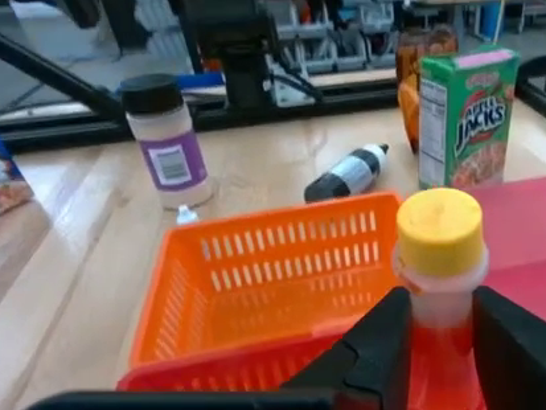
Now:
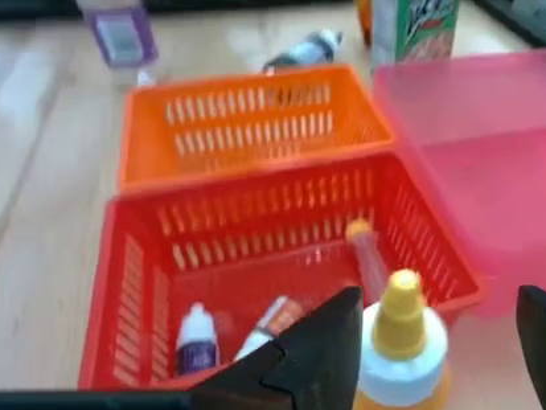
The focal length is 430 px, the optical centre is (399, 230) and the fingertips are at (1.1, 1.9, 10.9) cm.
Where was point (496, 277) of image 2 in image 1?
out of view
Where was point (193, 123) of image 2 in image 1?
[230, 259]
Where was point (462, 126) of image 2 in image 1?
[520, 249]
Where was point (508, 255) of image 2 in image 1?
out of view
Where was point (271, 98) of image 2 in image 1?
[313, 228]
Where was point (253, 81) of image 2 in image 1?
[293, 213]
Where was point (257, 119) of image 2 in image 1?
[298, 251]
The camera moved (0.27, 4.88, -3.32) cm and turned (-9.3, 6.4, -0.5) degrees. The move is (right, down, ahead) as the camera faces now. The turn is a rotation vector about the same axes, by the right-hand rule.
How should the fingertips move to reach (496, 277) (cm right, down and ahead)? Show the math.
Match in image 1: out of view, so can't triangulate
Estimated depth ≈ 20.2 cm
Right of the camera = (x - centre x) * depth / focal length = (496 - 399) * 20.2 / 430 = 4.6 cm
Down from the camera = (y - centre y) * depth / focal length = (277 - 230) * 20.2 / 430 = 2.2 cm
From the fingertips = (right, down, depth) - fingertips = (4.6, 2.2, 20.2) - (1.1, 1.9, 10.9) = (3.5, 0.3, 9.3) cm
Is that point where the fingertips would close? no
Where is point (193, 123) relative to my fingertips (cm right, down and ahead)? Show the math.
Match in image 1: (230, 259)
Lens distortion: small
Without the rotation = (230, 259) rotated by (9.3, -6.4, 0.5) degrees = (171, 187)
Parallax in y = 187 - 123 = 64 px
Pixels from centre = 187 - 230 = -43 px
Depth = (focal length * move down - pixels from centre * move ahead) / parallax = (430 * 4.88 - (-43) * (-3.32)) / 64 = (2098.4 - 142.76) / 64 = 1955.64 / 64 = 30.6 cm
Right of the camera = (x - centre x) * depth / focal length = (193 - 399) * 30.6 / 430 = -14.7 cm
Down from the camera = (y - centre y) * depth / focal length = (123 - 230) * 30.6 / 430 = -7.6 cm
From the fingertips = (right, down, depth) - fingertips = (-14.7, -7.6, 30.6) - (1.1, 1.9, 10.9) = (-15.8, -9.5, 19.7) cm
Is that point where the fingertips would close? no
